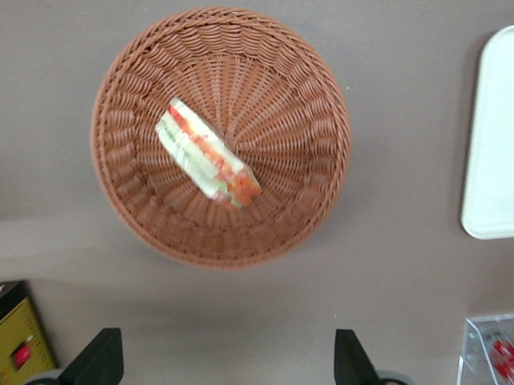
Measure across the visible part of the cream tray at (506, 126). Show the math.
Real size: about 26.8 cm
Opposite edges: (506, 27), (506, 237)
Size in pixels = 237 - 27 = 210 px
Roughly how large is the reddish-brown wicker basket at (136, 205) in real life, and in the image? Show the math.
Real size: about 28.5 cm
Opposite edges: (128, 45), (312, 229)
Size in pixels = sqrt((312 - 128)^2 + (229 - 45)^2) = 260 px
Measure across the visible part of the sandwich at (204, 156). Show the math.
Real size: about 4.9 cm
Opposite edges: (186, 174), (222, 140)
Size in pixels = sqrt((222 - 186)^2 + (174 - 140)^2) = 50 px
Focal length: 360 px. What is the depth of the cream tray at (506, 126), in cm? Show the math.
Distance = focal length * real size / size in pixels = 360 * 26.8 / 210 = 45.9 cm
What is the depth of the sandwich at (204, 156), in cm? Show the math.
Distance = focal length * real size / size in pixels = 360 * 4.9 / 50 = 35.3 cm
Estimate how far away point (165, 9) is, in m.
0.41
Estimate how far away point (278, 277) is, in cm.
52.3
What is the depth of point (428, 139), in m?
0.46
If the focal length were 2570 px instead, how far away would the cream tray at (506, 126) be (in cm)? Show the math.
Distance = focal length * real size / size in pixels = 2570 * 26.8 / 210 = 328.0 cm
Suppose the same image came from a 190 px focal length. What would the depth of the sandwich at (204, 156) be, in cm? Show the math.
Distance = focal length * real size / size in pixels = 190 * 4.9 / 50 = 18.6 cm
